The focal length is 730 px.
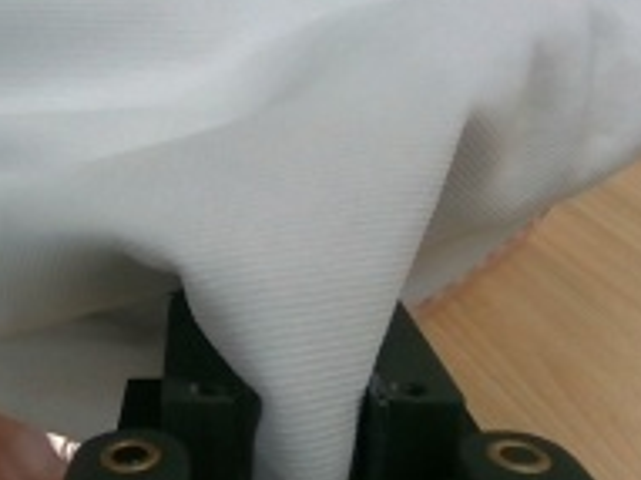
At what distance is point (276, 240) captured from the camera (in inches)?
3.16

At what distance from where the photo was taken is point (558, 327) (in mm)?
321

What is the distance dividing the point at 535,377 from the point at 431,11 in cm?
21.6

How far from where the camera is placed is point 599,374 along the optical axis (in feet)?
1.010

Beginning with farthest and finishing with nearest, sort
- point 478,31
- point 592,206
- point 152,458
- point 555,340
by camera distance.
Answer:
point 592,206, point 555,340, point 478,31, point 152,458

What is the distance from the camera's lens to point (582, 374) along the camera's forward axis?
305 mm

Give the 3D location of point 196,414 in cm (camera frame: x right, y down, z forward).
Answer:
(-1.3, 1.8, 7.4)

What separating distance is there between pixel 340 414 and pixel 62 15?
7.1cm

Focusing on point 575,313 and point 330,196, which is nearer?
point 330,196

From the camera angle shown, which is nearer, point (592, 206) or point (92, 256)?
point (92, 256)

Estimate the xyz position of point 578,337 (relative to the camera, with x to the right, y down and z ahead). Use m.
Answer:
(0.106, 0.042, 0.320)

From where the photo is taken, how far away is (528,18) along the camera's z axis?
0.363 ft

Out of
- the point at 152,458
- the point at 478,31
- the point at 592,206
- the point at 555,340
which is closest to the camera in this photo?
the point at 152,458

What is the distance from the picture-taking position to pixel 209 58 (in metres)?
0.111

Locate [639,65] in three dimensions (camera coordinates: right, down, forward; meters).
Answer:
(0.052, -0.028, 0.131)

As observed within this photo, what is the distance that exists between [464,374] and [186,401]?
228 millimetres

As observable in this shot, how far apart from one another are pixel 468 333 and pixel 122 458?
0.814ft

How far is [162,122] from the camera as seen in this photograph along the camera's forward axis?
99mm

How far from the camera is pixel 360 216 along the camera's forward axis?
8.4 cm

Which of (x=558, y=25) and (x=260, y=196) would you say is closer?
(x=260, y=196)

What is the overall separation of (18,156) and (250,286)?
0.040 meters

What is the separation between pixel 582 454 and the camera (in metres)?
0.276

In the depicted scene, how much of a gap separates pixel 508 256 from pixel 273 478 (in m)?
0.282
